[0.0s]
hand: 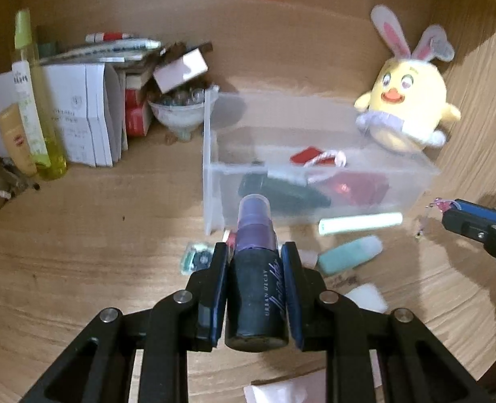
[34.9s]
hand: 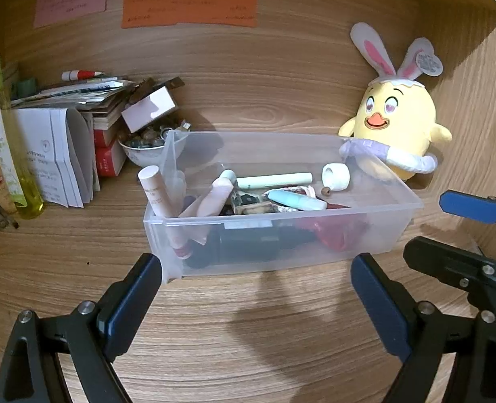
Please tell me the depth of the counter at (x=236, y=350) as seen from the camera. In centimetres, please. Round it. 17 centimetres
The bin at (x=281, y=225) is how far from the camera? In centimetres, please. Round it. 18 centimetres
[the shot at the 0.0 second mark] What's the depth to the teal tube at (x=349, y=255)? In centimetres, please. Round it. 21 centimetres
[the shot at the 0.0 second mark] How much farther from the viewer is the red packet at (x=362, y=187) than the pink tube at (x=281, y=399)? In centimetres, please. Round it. 10 centimetres
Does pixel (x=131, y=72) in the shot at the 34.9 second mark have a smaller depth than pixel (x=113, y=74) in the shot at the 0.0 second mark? no
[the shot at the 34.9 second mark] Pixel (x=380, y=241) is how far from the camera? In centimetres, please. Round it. 23 centimetres
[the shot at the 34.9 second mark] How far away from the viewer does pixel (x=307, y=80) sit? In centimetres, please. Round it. 38 centimetres
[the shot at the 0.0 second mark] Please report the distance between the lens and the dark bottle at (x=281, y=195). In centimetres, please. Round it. 21 centimetres
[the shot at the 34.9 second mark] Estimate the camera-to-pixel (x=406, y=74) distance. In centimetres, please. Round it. 31 centimetres
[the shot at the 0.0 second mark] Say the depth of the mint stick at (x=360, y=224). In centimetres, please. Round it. 24 centimetres
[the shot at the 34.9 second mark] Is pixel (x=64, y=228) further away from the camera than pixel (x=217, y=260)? yes
